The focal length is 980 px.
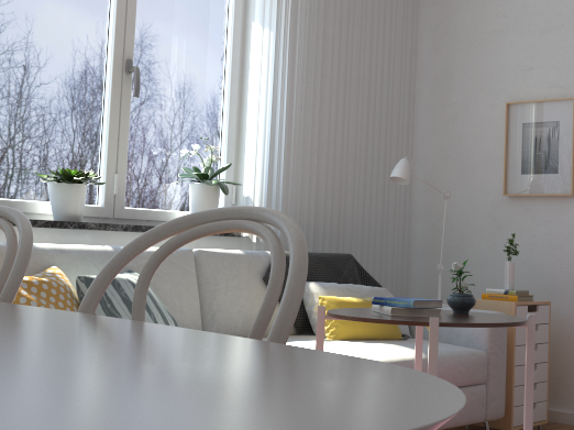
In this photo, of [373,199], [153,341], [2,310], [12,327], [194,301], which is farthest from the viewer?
[373,199]

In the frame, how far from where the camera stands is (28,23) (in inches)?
170

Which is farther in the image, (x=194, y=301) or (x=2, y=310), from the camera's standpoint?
(x=194, y=301)

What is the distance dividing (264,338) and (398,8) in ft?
7.52

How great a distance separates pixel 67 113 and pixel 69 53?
27 centimetres

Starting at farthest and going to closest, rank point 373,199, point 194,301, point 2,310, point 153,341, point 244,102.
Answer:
point 373,199
point 244,102
point 194,301
point 2,310
point 153,341

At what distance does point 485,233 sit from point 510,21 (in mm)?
1215

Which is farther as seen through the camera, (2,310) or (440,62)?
(440,62)

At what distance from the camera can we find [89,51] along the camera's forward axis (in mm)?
4543

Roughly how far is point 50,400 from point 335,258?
14.1 feet

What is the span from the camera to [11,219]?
1.72m

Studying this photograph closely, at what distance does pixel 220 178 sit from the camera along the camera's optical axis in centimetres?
510

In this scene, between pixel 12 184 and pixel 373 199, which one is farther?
pixel 373 199

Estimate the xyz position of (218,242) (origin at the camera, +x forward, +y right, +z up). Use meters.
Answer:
(4.77, -0.33, -0.13)

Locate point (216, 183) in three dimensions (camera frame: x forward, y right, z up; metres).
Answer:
(4.72, -0.33, 0.15)

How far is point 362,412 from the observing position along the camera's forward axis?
1.88 ft

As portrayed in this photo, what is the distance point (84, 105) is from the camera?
4.53 metres

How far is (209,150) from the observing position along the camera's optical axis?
15.8 feet

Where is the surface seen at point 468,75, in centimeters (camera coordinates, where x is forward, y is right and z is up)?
(559, 106, 81)

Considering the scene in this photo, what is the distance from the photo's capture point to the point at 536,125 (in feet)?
17.1

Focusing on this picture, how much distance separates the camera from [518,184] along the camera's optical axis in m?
5.27

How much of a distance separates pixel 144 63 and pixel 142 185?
588 mm

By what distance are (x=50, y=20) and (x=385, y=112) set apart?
6.51ft
